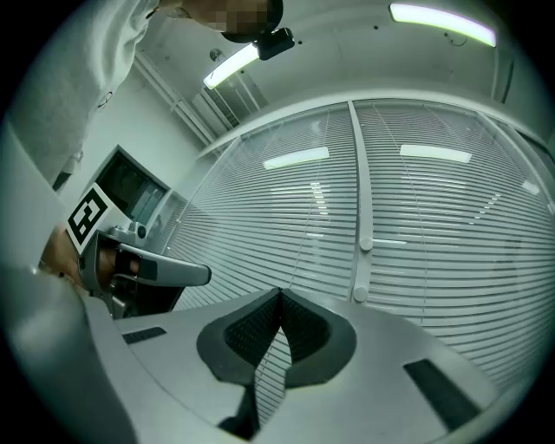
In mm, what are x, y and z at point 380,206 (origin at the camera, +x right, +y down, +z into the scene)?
(290, -45, 320)

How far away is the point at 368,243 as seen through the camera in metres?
0.276

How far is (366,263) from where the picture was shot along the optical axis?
265 mm

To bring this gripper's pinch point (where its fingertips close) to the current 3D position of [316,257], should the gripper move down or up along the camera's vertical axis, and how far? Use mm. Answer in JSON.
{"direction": "down", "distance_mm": 47}

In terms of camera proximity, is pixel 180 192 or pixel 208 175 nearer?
pixel 208 175

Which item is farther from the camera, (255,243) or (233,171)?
(233,171)

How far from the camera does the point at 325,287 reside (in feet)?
1.037

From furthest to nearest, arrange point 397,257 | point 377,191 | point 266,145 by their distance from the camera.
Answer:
point 266,145 > point 377,191 > point 397,257

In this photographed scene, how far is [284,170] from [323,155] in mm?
192

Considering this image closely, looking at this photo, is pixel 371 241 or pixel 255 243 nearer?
pixel 371 241

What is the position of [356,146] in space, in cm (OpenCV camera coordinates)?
(30.4, -30.0, 42.7)

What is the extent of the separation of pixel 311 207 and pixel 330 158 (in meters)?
0.251

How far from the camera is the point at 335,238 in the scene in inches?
14.27

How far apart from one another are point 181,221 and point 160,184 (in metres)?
1.510

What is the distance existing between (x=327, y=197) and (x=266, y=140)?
65.5 cm

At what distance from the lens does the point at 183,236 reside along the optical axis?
0.725 m

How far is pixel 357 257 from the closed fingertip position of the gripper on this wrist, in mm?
261

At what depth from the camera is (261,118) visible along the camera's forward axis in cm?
108.7

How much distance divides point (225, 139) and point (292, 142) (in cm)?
103.4

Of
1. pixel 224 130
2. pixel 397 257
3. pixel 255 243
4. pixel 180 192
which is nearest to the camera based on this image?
pixel 397 257

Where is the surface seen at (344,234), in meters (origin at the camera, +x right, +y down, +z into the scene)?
(0.189, 0.035, 0.354)

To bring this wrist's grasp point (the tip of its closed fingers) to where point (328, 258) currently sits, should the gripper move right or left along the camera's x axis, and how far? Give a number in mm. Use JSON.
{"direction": "right", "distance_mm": 144}

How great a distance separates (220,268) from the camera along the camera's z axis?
0.487m

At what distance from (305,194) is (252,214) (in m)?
0.231

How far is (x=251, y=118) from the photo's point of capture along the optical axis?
124.3 cm

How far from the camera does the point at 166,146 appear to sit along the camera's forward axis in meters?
1.515

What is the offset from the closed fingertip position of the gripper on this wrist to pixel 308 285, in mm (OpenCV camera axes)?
(87, 122, 230)
